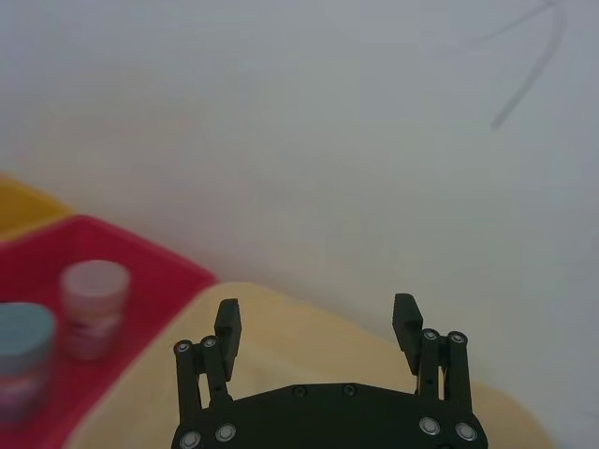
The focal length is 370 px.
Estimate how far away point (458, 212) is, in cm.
35.9
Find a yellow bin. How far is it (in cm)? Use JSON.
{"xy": [28, 210], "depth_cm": 40.2}
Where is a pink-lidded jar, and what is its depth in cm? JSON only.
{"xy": [94, 284], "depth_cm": 29.9}
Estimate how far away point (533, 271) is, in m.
0.36
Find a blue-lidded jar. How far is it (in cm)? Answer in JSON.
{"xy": [28, 325], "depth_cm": 24.4}
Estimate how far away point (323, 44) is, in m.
0.33
